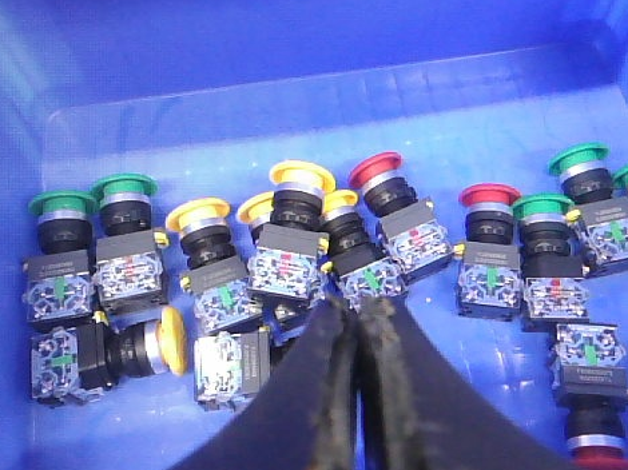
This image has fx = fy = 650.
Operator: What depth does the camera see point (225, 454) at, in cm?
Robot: It's 6.7 centimetres away.
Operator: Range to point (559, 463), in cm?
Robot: About 6.3 centimetres.
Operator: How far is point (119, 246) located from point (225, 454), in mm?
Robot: 328 millimetres
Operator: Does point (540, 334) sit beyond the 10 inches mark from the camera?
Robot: yes
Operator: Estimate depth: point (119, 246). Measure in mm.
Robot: It's about 379 millimetres away.
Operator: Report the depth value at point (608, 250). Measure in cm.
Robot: It's roughly 37.0 centimetres from the lens.
